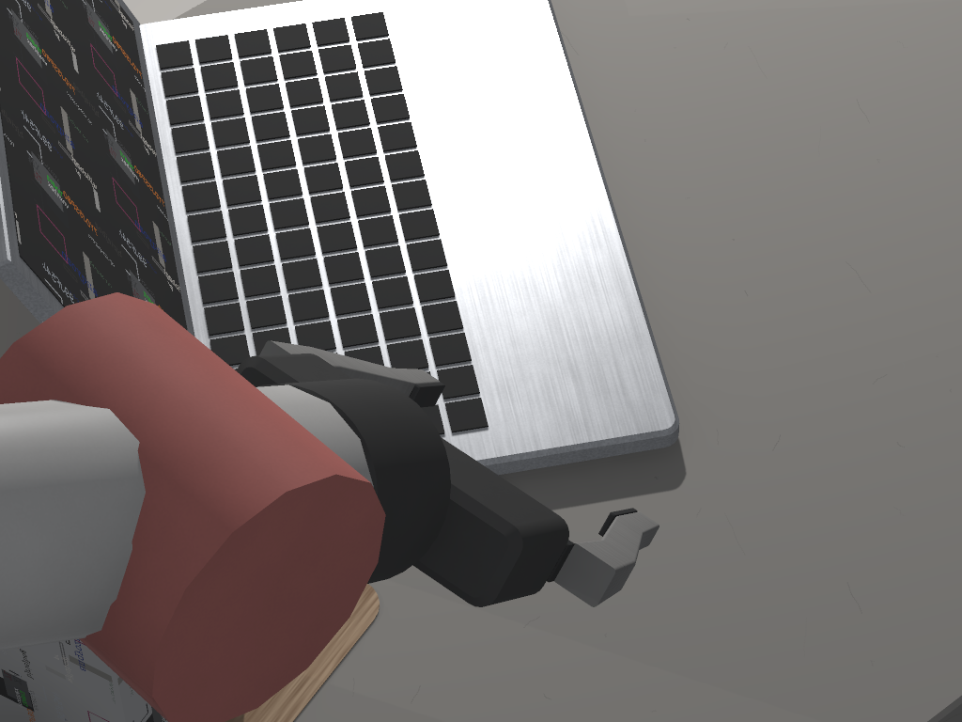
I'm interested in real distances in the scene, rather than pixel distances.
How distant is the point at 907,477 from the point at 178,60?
41.0 centimetres

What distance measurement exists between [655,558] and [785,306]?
153 millimetres

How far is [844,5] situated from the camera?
4.947 ft

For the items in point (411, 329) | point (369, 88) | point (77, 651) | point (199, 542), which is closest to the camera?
point (199, 542)

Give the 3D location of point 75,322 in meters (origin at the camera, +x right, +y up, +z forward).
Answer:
(-0.113, 0.011, 0.860)

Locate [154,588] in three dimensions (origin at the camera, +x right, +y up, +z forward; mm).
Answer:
(-87, -61, 817)

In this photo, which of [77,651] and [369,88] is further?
[369,88]

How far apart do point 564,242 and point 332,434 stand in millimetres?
496

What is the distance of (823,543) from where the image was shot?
129.7 centimetres

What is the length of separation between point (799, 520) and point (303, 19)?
370 mm

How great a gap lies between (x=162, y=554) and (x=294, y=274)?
57.2 centimetres

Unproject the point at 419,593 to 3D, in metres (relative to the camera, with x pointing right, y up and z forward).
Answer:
(-0.026, -0.097, 1.284)

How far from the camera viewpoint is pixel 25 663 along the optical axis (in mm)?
1173

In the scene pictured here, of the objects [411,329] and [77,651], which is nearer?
[77,651]

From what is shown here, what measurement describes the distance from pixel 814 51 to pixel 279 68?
0.258 meters

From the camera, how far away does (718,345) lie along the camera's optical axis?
4.489ft

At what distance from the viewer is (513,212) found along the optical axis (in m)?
1.405

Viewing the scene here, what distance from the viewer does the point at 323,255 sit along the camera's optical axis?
139.0 cm

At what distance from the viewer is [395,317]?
53.71 inches

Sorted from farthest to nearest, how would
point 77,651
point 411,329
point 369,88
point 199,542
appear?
point 369,88
point 411,329
point 77,651
point 199,542

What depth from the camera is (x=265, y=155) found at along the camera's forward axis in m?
1.429

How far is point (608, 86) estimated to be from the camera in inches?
58.05
